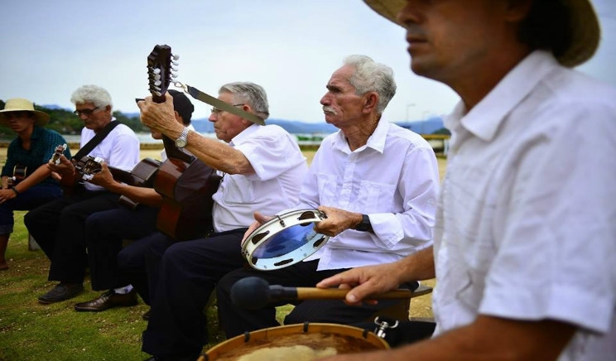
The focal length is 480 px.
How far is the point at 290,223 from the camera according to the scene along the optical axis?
245 centimetres

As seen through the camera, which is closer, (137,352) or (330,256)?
(330,256)

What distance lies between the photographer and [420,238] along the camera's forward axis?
2707 millimetres

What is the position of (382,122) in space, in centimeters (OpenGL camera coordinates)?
(48, 38, -308)

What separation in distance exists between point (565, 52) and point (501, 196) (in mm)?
540

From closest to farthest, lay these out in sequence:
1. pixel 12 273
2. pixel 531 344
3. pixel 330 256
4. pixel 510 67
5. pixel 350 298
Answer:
pixel 531 344 < pixel 510 67 < pixel 350 298 < pixel 330 256 < pixel 12 273

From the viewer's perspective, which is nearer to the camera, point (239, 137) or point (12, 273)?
point (239, 137)

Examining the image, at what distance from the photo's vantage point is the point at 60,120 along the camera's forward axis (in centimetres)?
823

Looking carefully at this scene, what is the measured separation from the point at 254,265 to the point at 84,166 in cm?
321

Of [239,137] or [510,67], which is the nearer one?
[510,67]

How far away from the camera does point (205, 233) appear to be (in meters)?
3.95

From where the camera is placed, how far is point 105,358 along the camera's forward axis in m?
3.54

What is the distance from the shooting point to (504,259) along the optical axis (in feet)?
3.31

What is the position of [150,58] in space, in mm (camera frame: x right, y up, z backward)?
(-1131, 875, -3414)

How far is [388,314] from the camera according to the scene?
8.52 ft

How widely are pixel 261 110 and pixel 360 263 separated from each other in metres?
1.75

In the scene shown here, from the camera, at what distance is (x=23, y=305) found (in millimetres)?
4605

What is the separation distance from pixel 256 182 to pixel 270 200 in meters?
0.18

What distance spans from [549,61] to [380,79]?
1.90 meters

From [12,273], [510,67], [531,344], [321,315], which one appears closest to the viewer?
[531,344]

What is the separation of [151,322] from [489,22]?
282 centimetres

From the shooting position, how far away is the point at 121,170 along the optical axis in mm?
4973

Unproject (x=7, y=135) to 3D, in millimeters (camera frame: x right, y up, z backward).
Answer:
(-4581, 689, -7270)
